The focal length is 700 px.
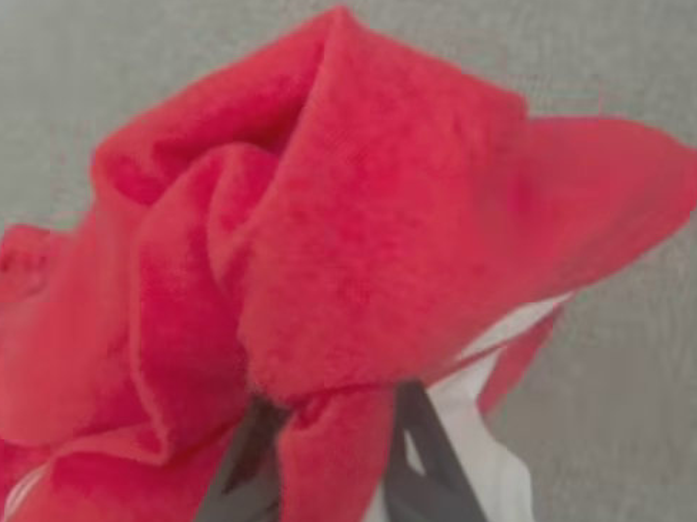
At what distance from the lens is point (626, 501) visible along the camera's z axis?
19.4 cm

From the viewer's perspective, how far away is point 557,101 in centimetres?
28.2

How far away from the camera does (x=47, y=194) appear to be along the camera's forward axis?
280 mm

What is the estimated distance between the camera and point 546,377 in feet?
0.707

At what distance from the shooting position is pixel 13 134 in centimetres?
30.5

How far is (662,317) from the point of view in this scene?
0.742 ft

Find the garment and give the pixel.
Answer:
(370, 204)

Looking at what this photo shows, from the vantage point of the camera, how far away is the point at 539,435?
0.206 metres
